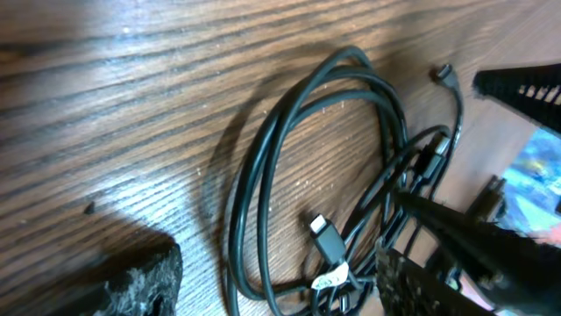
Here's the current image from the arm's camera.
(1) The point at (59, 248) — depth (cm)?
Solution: 7.1 cm.
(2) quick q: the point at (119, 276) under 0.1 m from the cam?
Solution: Yes
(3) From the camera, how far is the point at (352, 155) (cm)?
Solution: It's roughly 15.0 cm from the lens.
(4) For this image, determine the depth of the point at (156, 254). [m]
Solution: Its depth is about 0.086 m.
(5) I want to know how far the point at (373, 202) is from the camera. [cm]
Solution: 17.4 cm.
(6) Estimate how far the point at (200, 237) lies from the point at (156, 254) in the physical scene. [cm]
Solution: Around 1.7 cm, point to point.
